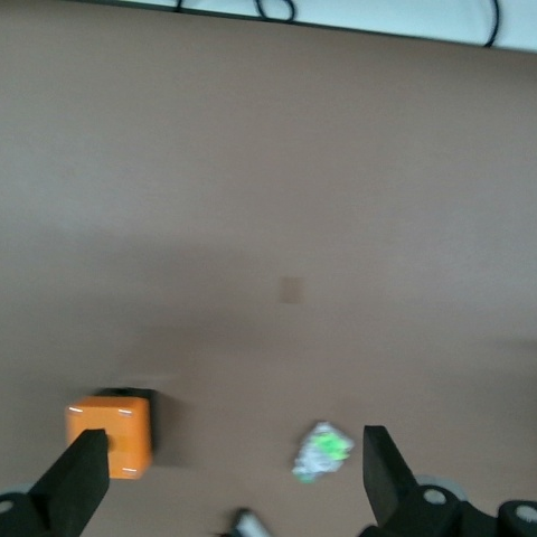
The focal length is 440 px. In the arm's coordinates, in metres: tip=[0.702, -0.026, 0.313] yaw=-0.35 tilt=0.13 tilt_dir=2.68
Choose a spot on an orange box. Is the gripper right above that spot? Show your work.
Orange box: at (123, 416)
Going straight down, the gripper lands at: (295, 307)
Error right in the picture: about -0.175 m
Error up in the picture: about -0.104 m
Picture right, in the arm's axes = (cos(yaw), sin(yaw)) = (cos(-0.35), sin(-0.35)) = (0.939, -0.343)
Picture up, in the arm's axes = (-sin(yaw), cos(yaw)) = (0.343, 0.939)
Move = error right * picture right + error up * picture up = -0.175 * (0.939, -0.343) + (-0.104) * (0.343, 0.939) = (-0.200, -0.038) m
Goal = tip + move = (0.702, -0.026) + (-0.200, -0.038) = (0.502, -0.064) m
Distance to move = sqrt((-0.200)^2 + (-0.038)^2) = 0.204 m
Lined up (within 0.02 m)? 0.204 >= 0.02, so no
